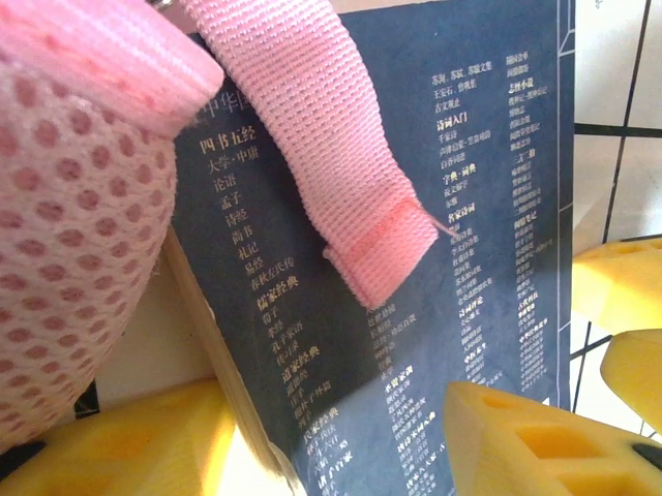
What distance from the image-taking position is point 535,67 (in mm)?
114

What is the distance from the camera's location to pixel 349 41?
76mm

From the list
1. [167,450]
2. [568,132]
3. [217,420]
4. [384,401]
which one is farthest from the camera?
[568,132]

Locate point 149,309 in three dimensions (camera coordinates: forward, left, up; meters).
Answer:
(0.079, 0.035, -0.011)

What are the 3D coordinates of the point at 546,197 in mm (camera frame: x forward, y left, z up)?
(132, -70, 17)

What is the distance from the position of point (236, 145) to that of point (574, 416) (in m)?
0.077

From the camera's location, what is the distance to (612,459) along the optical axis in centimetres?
6.0

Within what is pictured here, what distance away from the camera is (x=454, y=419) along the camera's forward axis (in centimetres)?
8.7

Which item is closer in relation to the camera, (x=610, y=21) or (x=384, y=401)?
(x=384, y=401)

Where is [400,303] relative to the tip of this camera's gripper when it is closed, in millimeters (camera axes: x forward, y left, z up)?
(9, -17, 21)

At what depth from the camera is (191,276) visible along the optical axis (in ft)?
0.237

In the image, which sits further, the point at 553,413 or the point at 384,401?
the point at 384,401

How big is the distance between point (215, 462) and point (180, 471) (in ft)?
0.069

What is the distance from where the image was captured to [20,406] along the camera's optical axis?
0.055m

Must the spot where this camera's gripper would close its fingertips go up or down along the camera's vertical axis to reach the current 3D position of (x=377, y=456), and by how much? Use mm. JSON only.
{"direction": "down", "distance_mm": 20}

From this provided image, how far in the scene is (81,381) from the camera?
60 mm

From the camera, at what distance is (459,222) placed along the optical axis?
0.110 metres

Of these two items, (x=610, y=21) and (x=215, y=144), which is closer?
(x=215, y=144)

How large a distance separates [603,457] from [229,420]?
0.236 feet

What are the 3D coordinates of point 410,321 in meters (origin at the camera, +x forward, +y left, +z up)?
(0.106, -0.021, -0.019)

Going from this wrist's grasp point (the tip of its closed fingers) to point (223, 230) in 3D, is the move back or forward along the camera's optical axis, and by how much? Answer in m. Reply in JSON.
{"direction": "back", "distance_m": 0.021}

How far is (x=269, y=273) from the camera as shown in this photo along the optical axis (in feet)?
0.261

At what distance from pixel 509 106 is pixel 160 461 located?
115 mm

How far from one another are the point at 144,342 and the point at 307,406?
1.46 inches

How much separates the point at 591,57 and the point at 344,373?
0.440 feet

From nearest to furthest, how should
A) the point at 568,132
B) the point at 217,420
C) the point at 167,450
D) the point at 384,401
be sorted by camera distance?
the point at 167,450, the point at 217,420, the point at 384,401, the point at 568,132

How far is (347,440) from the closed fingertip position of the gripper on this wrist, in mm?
14
